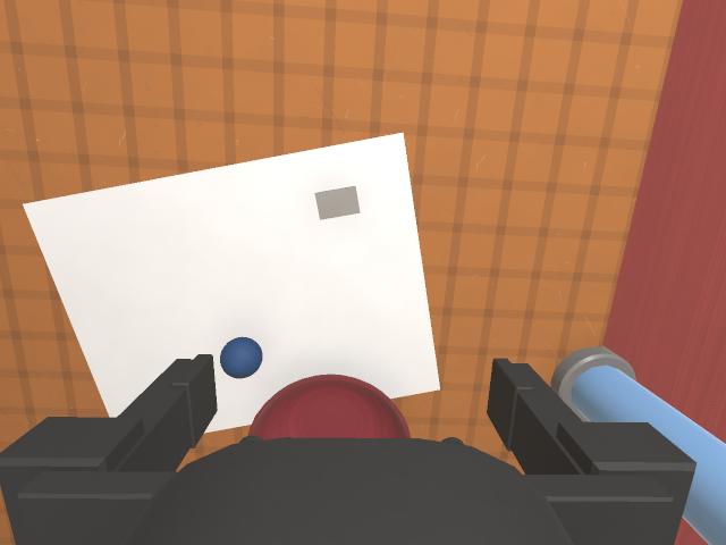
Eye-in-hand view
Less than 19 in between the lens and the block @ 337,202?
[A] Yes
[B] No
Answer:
[A] Yes
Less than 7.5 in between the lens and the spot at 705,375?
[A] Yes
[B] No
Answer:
[B] No
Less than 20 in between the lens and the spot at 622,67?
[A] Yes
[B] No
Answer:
[A] Yes
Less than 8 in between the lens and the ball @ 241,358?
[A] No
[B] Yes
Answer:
[A] No
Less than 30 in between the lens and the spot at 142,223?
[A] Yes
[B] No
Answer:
[A] Yes
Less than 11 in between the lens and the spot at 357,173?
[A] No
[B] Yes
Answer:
[A] No
